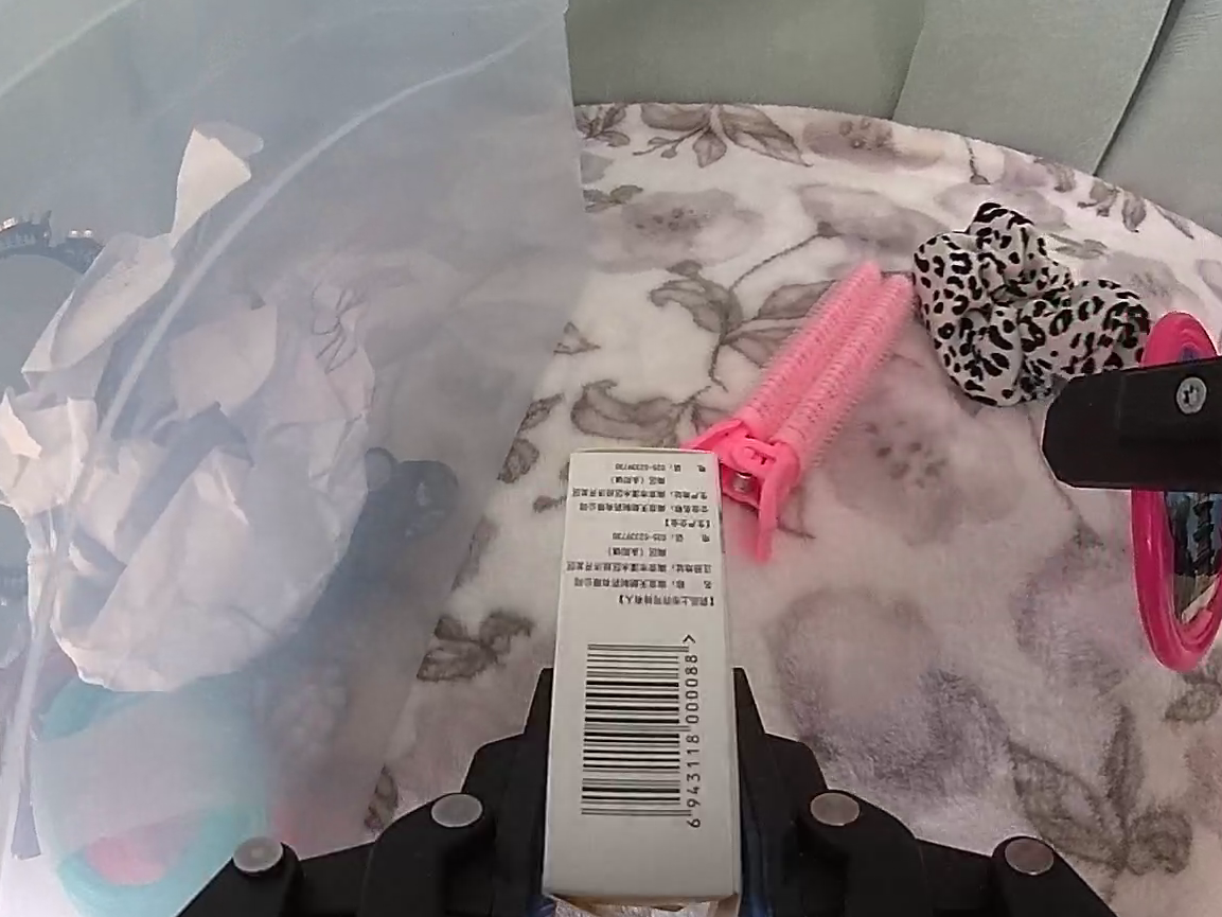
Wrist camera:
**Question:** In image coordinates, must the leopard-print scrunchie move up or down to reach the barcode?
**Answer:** Down.

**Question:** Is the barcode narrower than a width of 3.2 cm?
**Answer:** Yep.

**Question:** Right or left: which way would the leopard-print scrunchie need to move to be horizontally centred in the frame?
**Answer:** Left.

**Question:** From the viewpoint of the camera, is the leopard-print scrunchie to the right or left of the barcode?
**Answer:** Right.

